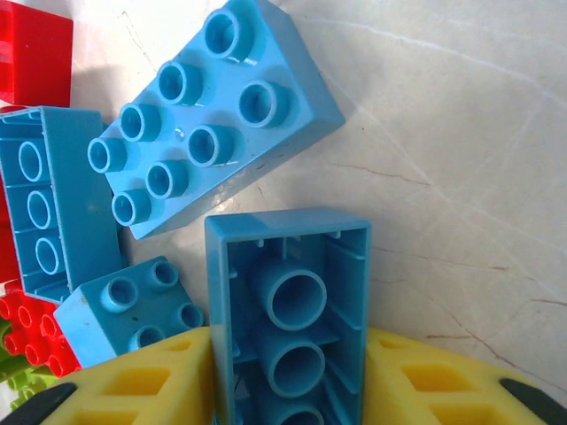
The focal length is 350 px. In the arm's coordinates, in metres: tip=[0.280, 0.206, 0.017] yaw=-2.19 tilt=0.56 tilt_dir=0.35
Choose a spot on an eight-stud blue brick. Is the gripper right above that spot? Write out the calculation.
Eight-stud blue brick: pixel (204, 115)
Going straight down, the gripper lands at: (284, 344)
Offset right in the picture ≈ -0.014 m
Offset up in the picture ≈ 0.059 m
Picture right, in the arm's axes = (cos(yaw), sin(yaw)) = (cos(-2.19), sin(-2.19)) = (-0.580, -0.814)
Picture up, in the arm's axes = (-sin(yaw), cos(yaw)) = (0.814, -0.580)
Move = offset right × picture right + offset up × picture up = -0.014 × (-0.580, -0.814) + 0.059 × (0.814, -0.580) = (0.056, -0.023) m
Goal = tip + move = (0.280, 0.206) + (0.056, -0.023) = (0.336, 0.183) m
Length of the move = √(0.056² + (-0.023)²) = 0.061 m
Lined up (within 0.02 m)? 0.061 ≥ 0.02, so no
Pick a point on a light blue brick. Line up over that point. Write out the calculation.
Light blue brick: pixel (287, 292)
Going straight down, the gripper lands at: (284, 344)
Offset right in the picture ≈ 0.005 m
Offset up in the picture ≈ 0.018 m
Picture right, in the arm's axes = (cos(yaw), sin(yaw)) = (cos(-2.19), sin(-2.19)) = (-0.580, -0.814)
Picture up, in the arm's axes = (-sin(yaw), cos(yaw)) = (0.814, -0.580)
Move = offset right × picture right + offset up × picture up = 0.005 × (-0.580, -0.814) + 0.018 × (0.814, -0.580) = (0.012, -0.015) m
Goal = tip + move = (0.280, 0.206) + (0.012, -0.015) = (0.292, 0.191) m
Length of the move = √(0.012² + (-0.015)²) = 0.019 m
Lined up before moving (within 0.02 m)? 0.019 < 0.02, so yes
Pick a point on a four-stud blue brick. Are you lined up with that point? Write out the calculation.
Four-stud blue brick: pixel (133, 305)
Going straight down, the gripper lands at: (284, 344)
Offset right in the picture ≈ -0.042 m
Offset up in the picture ≈ 0.008 m
Picture right, in the arm's axes = (cos(yaw), sin(yaw)) = (cos(-2.19), sin(-2.19)) = (-0.580, -0.814)
Picture up, in the arm's axes = (-sin(yaw), cos(yaw)) = (0.814, -0.580)
Move = offset right × picture right + offset up × picture up = -0.042 × (-0.580, -0.814) + 0.008 × (0.814, -0.580) = (0.031, 0.030) m
Goal = tip + move = (0.280, 0.206) + (0.031, 0.030) = (0.311, 0.236) m
Length of the move = √(0.031² + 0.030²) = 0.043 m
Lined up (within 0.02 m)? 0.043 ≥ 0.02, so no
